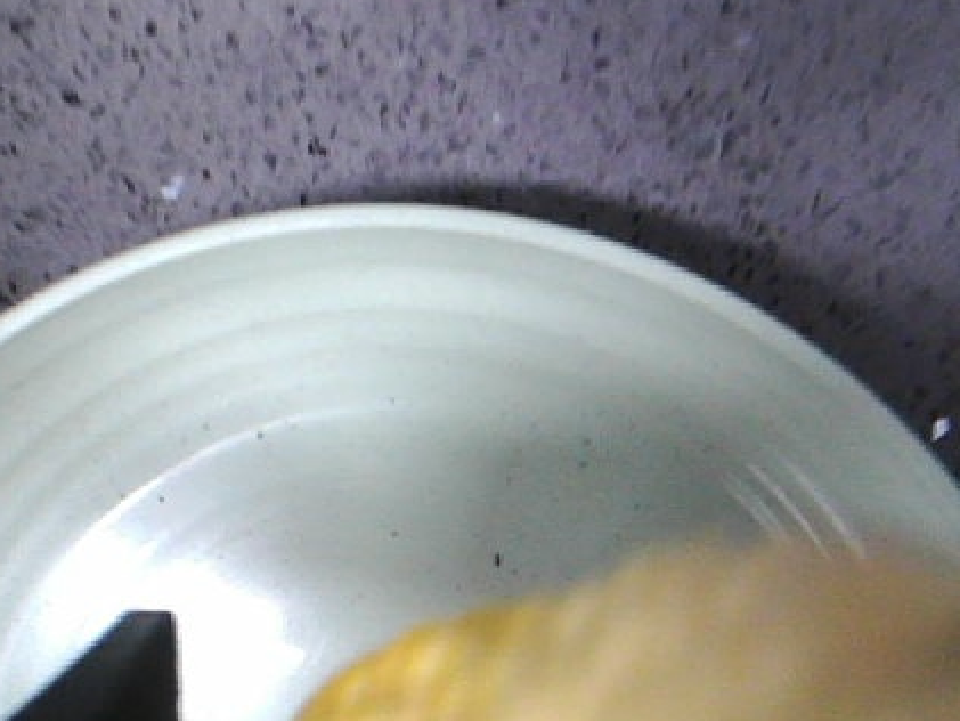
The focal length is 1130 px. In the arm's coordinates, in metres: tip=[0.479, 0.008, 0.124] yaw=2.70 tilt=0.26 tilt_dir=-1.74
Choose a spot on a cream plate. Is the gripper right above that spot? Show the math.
Cream plate: pixel (308, 432)
Spot straight below the gripper: (418, 695)
Error right in the picture ≈ -0.021 m
Error up in the picture ≈ 0.020 m
Picture right, in the arm's axes = (cos(yaw), sin(yaw)) = (cos(2.70), sin(2.70)) = (-0.904, 0.427)
Picture up, in the arm's axes = (-sin(yaw), cos(yaw)) = (-0.427, -0.904)
Move = error right * picture right + error up * picture up = -0.021 * (-0.904, 0.427) + 0.020 * (-0.427, -0.904) = (0.010, -0.027) m
Target = tip + move = (0.479, 0.008) + (0.010, -0.027) = (0.489, -0.019) m
Length of the move = sqrt(0.010^2 + (-0.027)^2) = 0.029 m
Lined up (within 0.02 m)? 0.029 >= 0.02, so no
